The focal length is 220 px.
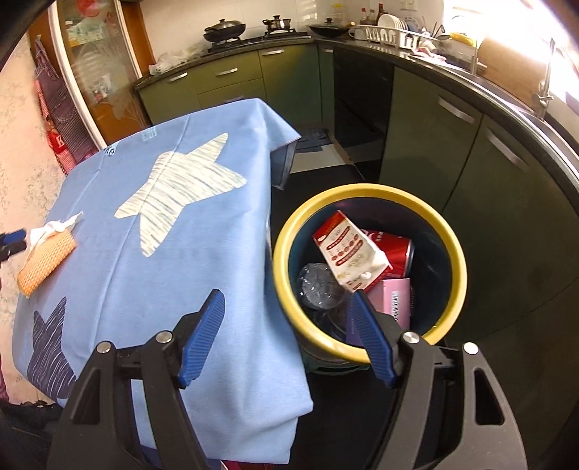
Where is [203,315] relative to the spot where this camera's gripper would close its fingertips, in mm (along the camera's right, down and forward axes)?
(-37, -3, -42)

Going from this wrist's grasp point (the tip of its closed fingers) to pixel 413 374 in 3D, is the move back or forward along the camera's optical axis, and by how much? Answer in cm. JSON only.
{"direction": "back", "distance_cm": 7.7}

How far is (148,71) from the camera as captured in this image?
112.2 centimetres

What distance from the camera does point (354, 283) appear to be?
211 millimetres

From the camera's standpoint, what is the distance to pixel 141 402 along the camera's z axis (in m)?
0.120

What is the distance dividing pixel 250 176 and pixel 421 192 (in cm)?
65.5

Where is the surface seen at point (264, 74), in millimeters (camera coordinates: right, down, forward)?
(-151, -1087, 1193)

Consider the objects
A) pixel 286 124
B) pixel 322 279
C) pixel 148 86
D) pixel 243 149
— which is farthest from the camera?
pixel 148 86

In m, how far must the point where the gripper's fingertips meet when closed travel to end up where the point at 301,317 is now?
0.085

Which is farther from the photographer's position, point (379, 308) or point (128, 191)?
point (128, 191)

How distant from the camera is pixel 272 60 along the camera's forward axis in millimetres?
1119

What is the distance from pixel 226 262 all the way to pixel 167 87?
1.572m

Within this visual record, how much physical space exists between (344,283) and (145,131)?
51.1cm

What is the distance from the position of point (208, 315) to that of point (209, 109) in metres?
0.438

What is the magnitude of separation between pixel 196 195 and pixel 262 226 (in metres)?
0.097

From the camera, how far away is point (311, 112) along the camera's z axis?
1.483 m

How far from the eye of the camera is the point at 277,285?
226mm

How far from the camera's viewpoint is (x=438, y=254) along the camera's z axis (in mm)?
247

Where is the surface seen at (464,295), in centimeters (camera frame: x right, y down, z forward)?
(19.4, 6.4, 18.1)

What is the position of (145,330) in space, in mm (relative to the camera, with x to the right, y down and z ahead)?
(-130, 86, 162)

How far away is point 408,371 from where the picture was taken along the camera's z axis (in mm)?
55

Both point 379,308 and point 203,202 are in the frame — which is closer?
point 379,308

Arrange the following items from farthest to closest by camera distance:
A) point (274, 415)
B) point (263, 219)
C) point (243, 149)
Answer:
point (243, 149) → point (263, 219) → point (274, 415)

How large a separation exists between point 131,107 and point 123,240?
1429 millimetres

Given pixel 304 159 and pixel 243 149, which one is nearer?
pixel 243 149

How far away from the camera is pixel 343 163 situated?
1367 mm

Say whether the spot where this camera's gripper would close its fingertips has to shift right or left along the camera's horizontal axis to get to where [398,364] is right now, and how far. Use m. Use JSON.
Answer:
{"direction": "right", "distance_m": 0.038}
